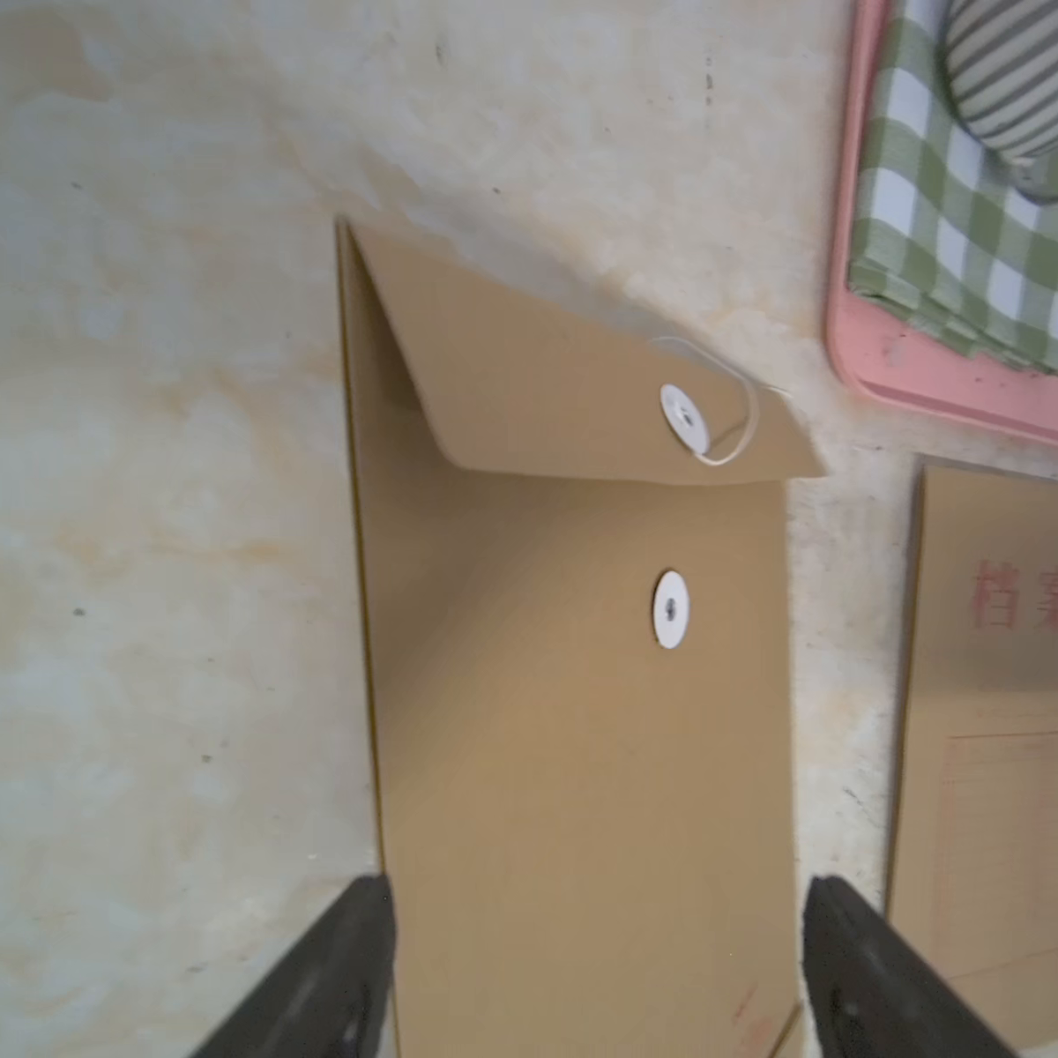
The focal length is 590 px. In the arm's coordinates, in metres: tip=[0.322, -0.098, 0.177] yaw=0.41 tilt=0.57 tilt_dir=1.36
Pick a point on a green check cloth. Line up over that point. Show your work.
Green check cloth: pixel (980, 266)
Spot straight below the gripper: (446, 687)
Offset right in the image: about 0.278 m
Offset up in the image: about 0.196 m
Image right, in the arm's axes = (cos(yaw), sin(yaw)) = (cos(0.41), sin(0.41)) = (0.917, 0.399)
Image up, in the arm's axes = (-sin(yaw), cos(yaw)) = (-0.399, 0.917)
Move = offset right * image right + offset up * image up = 0.278 * (0.917, 0.399) + 0.196 * (-0.399, 0.917) = (0.177, 0.291) m
New position = tip + move = (0.322, -0.098) + (0.177, 0.291) = (0.499, 0.193) m
Length of the move = sqrt(0.177^2 + 0.291^2) = 0.341 m
Lined up before moving (within 0.02 m)? 0.341 >= 0.02, so no
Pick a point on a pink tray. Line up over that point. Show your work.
Pink tray: pixel (887, 358)
Spot straight below the gripper: (446, 687)
Offset right in the image: about 0.227 m
Offset up in the image: about 0.148 m
Image right, in the arm's axes = (cos(yaw), sin(yaw)) = (cos(0.41), sin(0.41)) = (0.917, 0.399)
Image up, in the arm's axes = (-sin(yaw), cos(yaw)) = (-0.399, 0.917)
Move = offset right * image right + offset up * image up = 0.227 * (0.917, 0.399) + 0.148 * (-0.399, 0.917) = (0.149, 0.226) m
New position = tip + move = (0.322, -0.098) + (0.149, 0.226) = (0.471, 0.128) m
Length of the move = sqrt(0.149^2 + 0.226^2) = 0.271 m
Lined up before moving (within 0.02 m)? 0.271 >= 0.02, so no
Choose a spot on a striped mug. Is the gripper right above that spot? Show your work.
Striped mug: pixel (1051, 68)
Spot straight below the gripper: (446, 687)
Offset right in the image: about 0.250 m
Offset up in the image: about 0.251 m
Image right, in the arm's axes = (cos(yaw), sin(yaw)) = (cos(0.41), sin(0.41)) = (0.917, 0.399)
Image up, in the arm's axes = (-sin(yaw), cos(yaw)) = (-0.399, 0.917)
Move = offset right * image right + offset up * image up = 0.250 * (0.917, 0.399) + 0.251 * (-0.399, 0.917) = (0.129, 0.330) m
New position = tip + move = (0.322, -0.098) + (0.129, 0.330) = (0.451, 0.232) m
Length of the move = sqrt(0.129^2 + 0.330^2) = 0.354 m
Lined up (within 0.02 m)? 0.354 >= 0.02, so no
